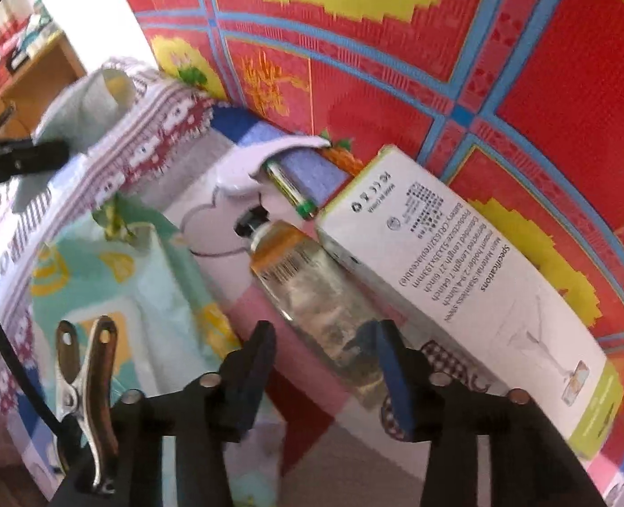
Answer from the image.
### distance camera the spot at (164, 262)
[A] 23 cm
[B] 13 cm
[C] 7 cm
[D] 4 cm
B

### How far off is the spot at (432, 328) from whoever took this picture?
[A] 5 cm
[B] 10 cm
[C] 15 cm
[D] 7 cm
B

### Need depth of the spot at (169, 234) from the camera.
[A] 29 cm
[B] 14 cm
B

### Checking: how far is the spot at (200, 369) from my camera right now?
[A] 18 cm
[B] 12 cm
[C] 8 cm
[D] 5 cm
B

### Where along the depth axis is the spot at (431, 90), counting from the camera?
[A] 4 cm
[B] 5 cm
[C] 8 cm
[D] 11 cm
C

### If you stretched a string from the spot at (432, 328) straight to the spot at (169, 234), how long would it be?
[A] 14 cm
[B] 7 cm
A

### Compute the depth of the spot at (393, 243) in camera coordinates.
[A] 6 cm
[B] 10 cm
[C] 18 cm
B

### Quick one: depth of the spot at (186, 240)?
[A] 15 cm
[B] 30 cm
A

